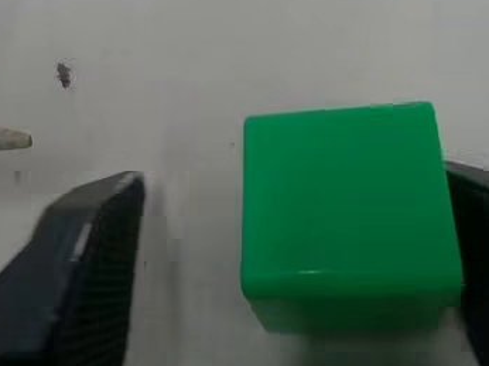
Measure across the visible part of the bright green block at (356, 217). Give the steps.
Real size: about 2.9 cm
Edges: (243, 221), (450, 215)
Size in the image = sqrt((450 - 243)^2 + (221 - 215)^2) = 207 px
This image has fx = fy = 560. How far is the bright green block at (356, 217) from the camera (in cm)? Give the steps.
Distance = focal length * real size / size in the image = 560 * 2.9 / 207 = 7.8 cm
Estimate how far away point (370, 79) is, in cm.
11.6
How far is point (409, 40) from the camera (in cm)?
12.0
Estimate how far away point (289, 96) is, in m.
0.12
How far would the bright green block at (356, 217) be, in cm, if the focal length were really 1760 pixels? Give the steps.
Distance = focal length * real size / size in the image = 1760 * 2.9 / 207 = 24.7 cm
